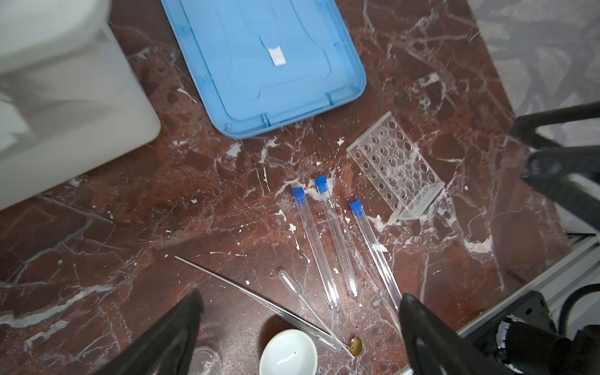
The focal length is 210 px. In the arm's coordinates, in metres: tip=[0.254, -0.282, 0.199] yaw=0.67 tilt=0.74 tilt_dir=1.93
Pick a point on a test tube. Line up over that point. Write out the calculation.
Test tube: at (332, 294)
Where the gripper would land: (257, 264)
Error right in the image ≈ 0.100 m
Error up in the image ≈ -0.038 m
Image right, in the arm's axes = (cos(yaw), sin(yaw)) = (cos(0.67), sin(0.67)) = (0.784, 0.621)
Image up, in the arm's axes = (-sin(yaw), cos(yaw)) = (-0.621, 0.784)
Move = error right × image right + error up × image up = 0.100 × (0.784, 0.621) + (-0.038) × (-0.621, 0.784) = (0.102, 0.032) m
New position = tip + move = (0.254, -0.282) + (0.102, 0.032) = (0.356, -0.250) m
Distance to move = √(0.102² + 0.032²) = 0.107 m
Lined up before the move (within 0.02 m)? 0.107 ≥ 0.02, so no
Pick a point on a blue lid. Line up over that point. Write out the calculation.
Blue lid: at (276, 68)
Where the gripper would land: (257, 264)
Error right in the image ≈ 0.014 m
Error up in the image ≈ 0.258 m
Image right, in the arm's axes = (cos(yaw), sin(yaw)) = (cos(0.67), sin(0.67)) = (0.784, 0.621)
Image up, in the arm's axes = (-sin(yaw), cos(yaw)) = (-0.621, 0.784)
Move = error right × image right + error up × image up = 0.014 × (0.784, 0.621) + 0.258 × (-0.621, 0.784) = (-0.149, 0.211) m
New position = tip + move = (0.254, -0.282) + (-0.149, 0.211) = (0.105, -0.071) m
Distance to move = √((-0.149)² + 0.211²) = 0.258 m
Lined up before the move (within 0.02 m)? 0.258 ≥ 0.02, so no
